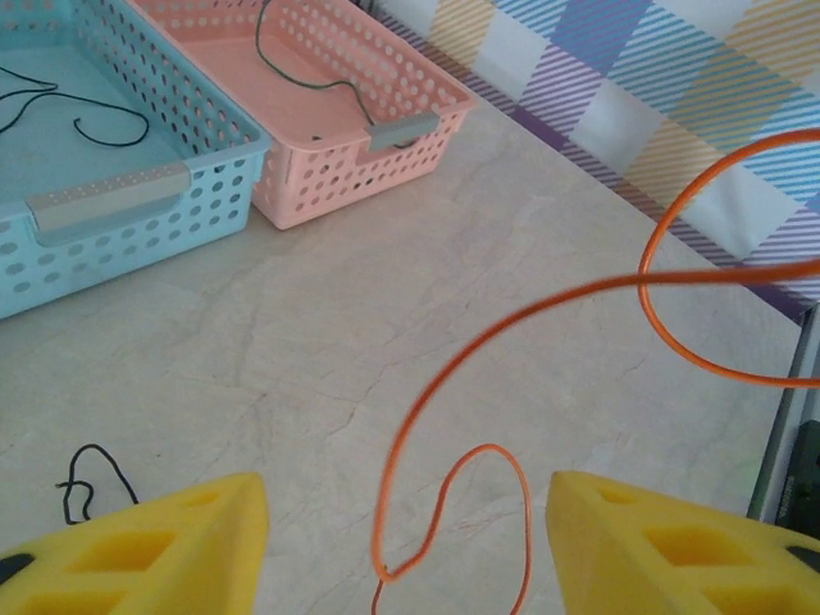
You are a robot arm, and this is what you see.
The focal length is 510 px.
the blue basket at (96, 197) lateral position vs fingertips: Left: 15.2 centimetres
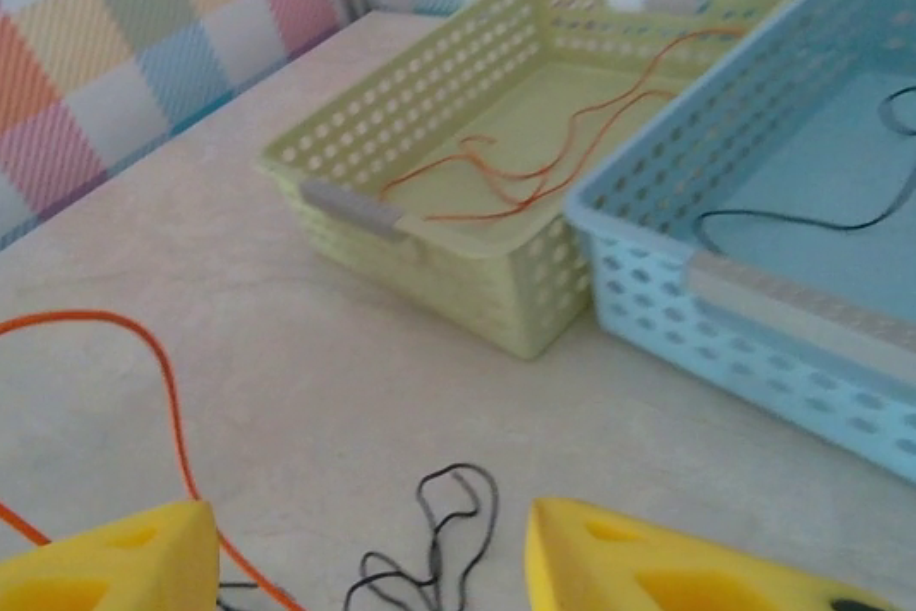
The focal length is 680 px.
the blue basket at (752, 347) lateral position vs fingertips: Right: 14.9 centimetres
